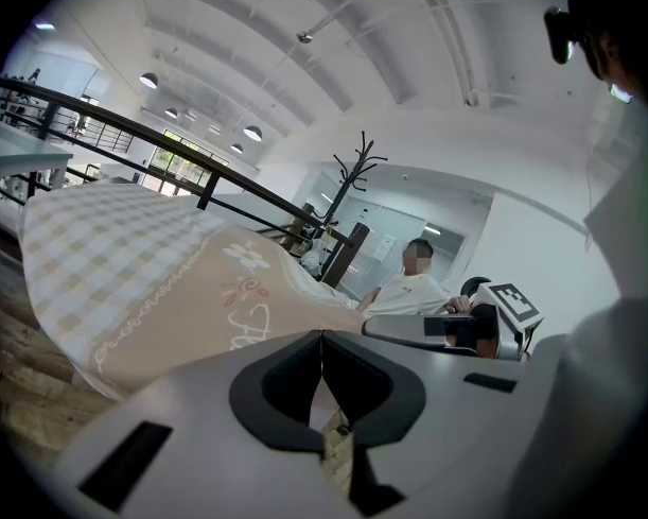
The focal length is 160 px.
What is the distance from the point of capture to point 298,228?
313.7 centimetres

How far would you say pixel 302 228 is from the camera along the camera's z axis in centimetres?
320.9

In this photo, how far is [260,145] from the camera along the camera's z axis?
4.889 metres

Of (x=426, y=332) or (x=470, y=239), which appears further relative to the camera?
(x=470, y=239)

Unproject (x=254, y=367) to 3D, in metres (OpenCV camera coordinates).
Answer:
(-0.032, 0.050, 0.063)

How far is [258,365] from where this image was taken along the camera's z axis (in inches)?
2.55

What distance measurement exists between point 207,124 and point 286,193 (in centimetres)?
393.0

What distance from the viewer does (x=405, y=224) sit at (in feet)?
11.919

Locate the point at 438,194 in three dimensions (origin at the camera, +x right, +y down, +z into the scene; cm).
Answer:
(261.4, -146.3, 307.7)

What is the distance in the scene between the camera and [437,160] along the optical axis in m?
1.491

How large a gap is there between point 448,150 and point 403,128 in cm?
85.4

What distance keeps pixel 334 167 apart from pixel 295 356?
11.716 feet

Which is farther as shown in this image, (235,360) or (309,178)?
(309,178)

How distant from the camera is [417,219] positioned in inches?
136.35

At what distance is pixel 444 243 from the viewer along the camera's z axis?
10.200 ft

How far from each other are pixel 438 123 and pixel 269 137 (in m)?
5.145

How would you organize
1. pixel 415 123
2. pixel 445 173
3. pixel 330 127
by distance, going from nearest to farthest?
pixel 445 173 < pixel 415 123 < pixel 330 127

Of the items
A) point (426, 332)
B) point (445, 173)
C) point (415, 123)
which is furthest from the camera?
point (415, 123)

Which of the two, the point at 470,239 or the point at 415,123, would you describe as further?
the point at 470,239

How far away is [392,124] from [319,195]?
8.722 feet

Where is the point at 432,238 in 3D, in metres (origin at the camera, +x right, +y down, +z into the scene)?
(2.499, -0.482, 3.310)

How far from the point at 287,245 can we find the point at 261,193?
6.762ft

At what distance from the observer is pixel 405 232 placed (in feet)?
11.802
